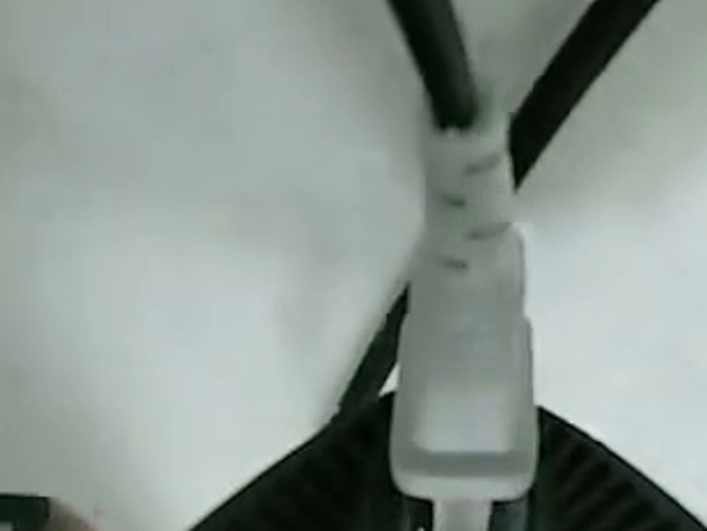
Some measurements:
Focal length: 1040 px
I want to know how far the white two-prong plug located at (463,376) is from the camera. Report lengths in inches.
4.4
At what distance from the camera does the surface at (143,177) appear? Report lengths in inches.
5.9
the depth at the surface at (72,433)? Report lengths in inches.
7.6
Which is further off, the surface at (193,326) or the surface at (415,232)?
surface at (193,326)
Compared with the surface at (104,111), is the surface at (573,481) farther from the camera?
no
